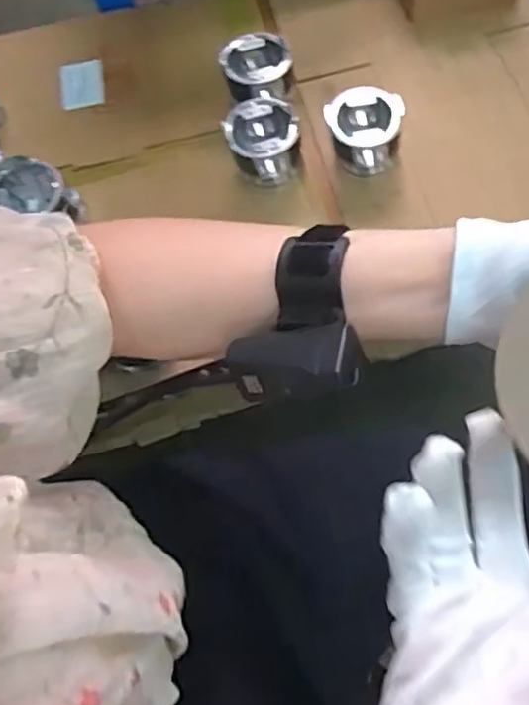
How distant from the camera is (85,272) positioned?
0.317 m

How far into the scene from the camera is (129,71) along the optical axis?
0.993m

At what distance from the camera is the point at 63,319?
0.305 metres

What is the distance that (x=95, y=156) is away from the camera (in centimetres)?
100.1

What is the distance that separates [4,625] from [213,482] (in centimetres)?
27.2

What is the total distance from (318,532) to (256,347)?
0.223 m

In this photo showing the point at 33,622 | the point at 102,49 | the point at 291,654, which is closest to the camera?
the point at 33,622

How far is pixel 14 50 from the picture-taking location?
3.382ft

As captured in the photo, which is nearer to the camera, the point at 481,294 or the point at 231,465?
the point at 481,294

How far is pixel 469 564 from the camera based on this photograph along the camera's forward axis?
0.901 feet

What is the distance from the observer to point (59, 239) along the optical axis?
318 mm

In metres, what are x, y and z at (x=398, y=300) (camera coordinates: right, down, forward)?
(0.071, -0.029, 0.318)

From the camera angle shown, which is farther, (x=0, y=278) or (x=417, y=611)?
(x=0, y=278)

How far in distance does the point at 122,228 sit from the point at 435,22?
80.0 cm

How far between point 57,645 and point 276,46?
2.807 feet

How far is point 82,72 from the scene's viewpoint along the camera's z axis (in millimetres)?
1001

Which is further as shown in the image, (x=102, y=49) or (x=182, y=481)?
(x=102, y=49)

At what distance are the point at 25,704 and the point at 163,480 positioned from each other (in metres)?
0.266

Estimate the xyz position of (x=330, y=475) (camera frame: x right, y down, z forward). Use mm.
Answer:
(56, 91, 512)

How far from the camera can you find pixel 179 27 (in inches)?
38.83

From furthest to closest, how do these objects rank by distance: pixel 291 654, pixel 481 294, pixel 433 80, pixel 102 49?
1. pixel 102 49
2. pixel 433 80
3. pixel 291 654
4. pixel 481 294

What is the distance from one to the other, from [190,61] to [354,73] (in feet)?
0.871

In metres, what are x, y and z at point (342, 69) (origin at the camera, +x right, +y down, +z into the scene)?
(0.123, -0.458, 0.939)
